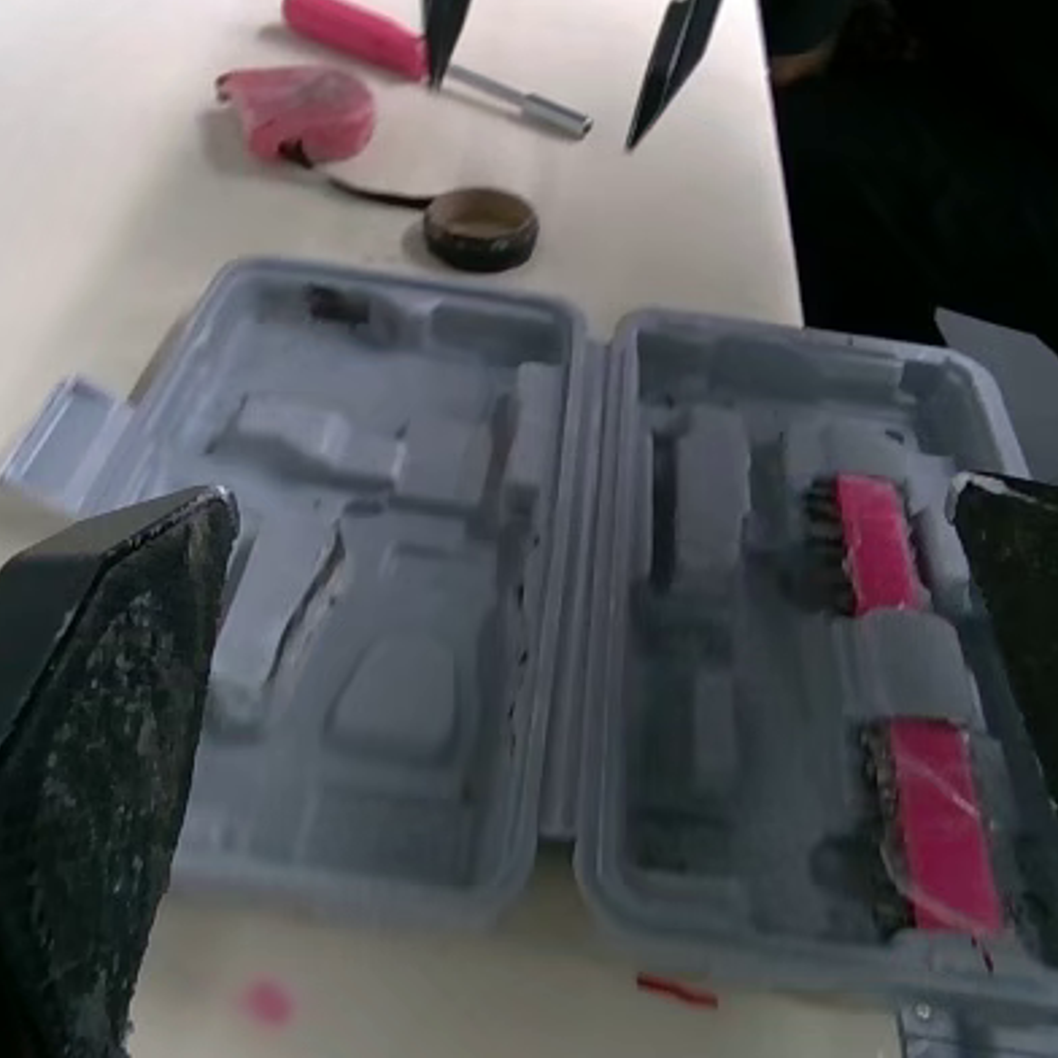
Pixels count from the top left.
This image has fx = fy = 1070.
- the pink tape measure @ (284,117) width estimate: 5.5 centimetres
